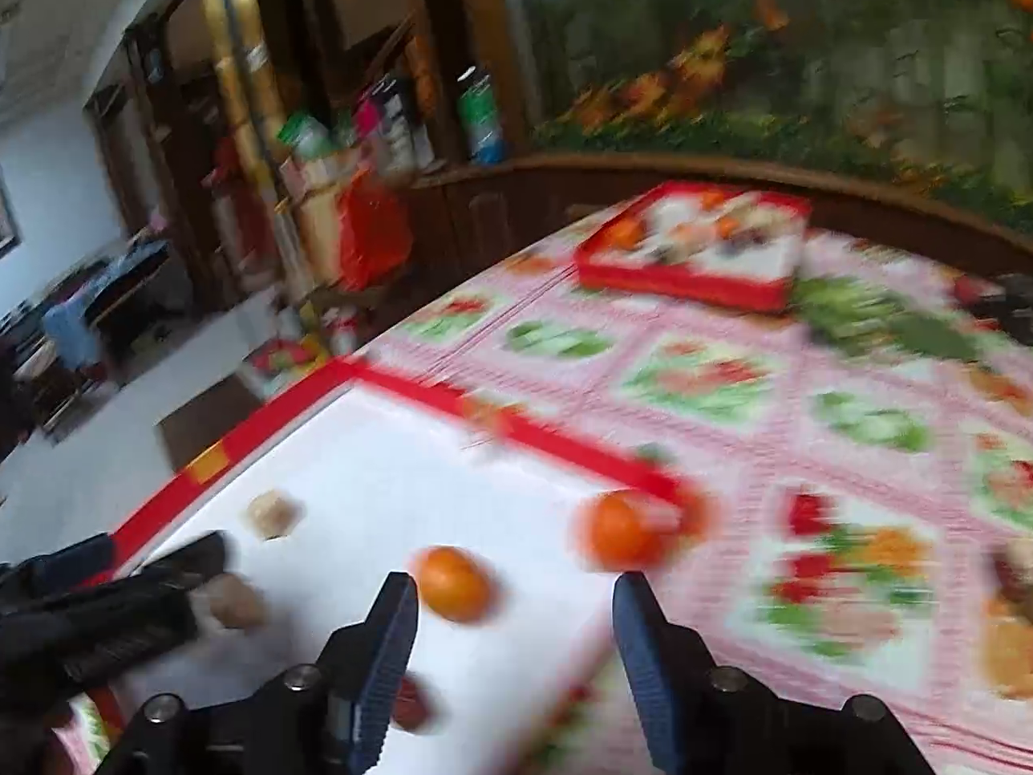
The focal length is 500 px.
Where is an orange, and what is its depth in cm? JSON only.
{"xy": [453, 585], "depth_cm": 17.7}
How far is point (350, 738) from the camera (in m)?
0.07
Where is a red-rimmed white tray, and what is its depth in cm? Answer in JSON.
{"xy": [382, 458], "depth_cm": 27.2}
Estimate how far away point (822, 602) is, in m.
0.17
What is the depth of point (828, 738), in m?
0.06
